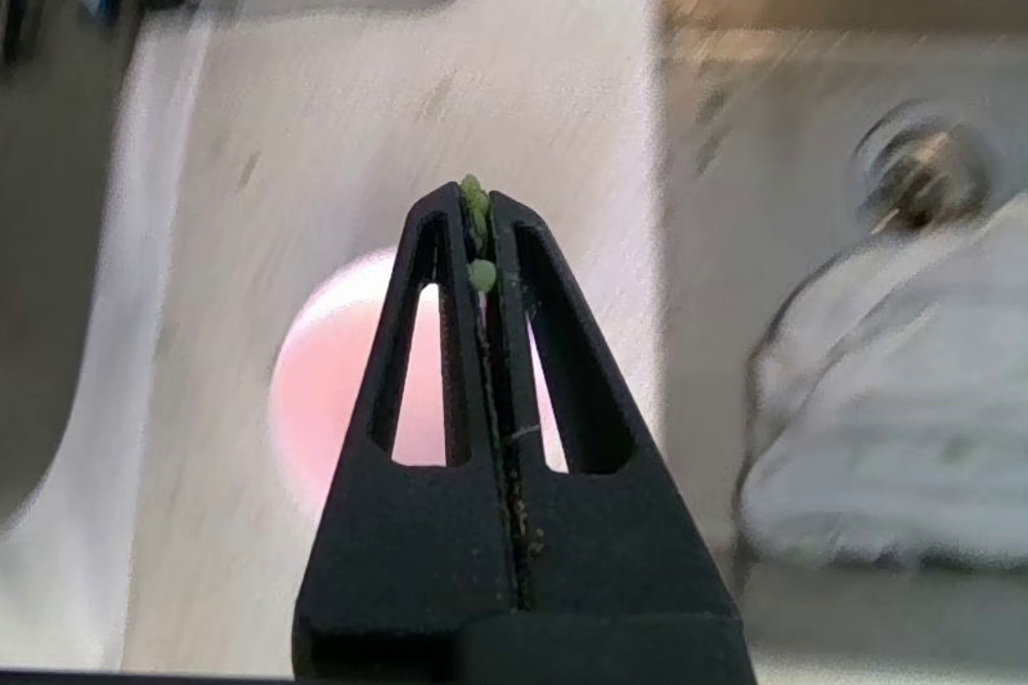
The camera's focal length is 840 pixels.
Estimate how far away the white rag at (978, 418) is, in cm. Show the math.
Actual size ≈ 24.7 cm
Edge pixels: (978, 224), (978, 565)
Size in the image = 565 − 224 = 341 px
Depth = focal length × actual size ÷ size in the image = 840 × 24.7 ÷ 341 = 60.8 cm
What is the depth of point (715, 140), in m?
0.65
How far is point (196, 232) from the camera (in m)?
0.43
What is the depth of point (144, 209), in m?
0.43
